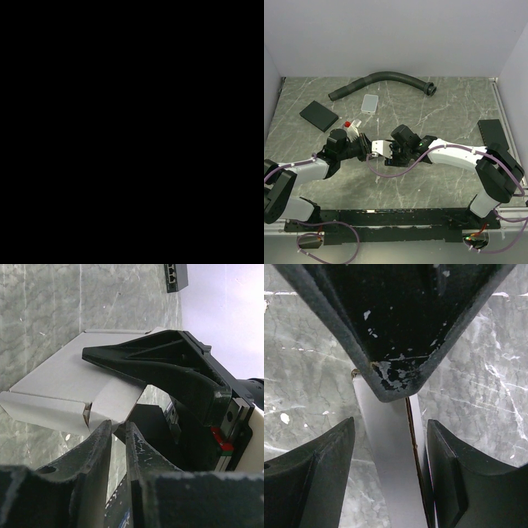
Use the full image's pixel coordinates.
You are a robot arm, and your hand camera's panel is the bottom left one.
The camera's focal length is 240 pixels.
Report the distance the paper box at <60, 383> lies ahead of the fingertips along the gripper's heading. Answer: That'd be 4.8 cm.
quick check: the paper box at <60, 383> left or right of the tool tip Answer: My answer: left.
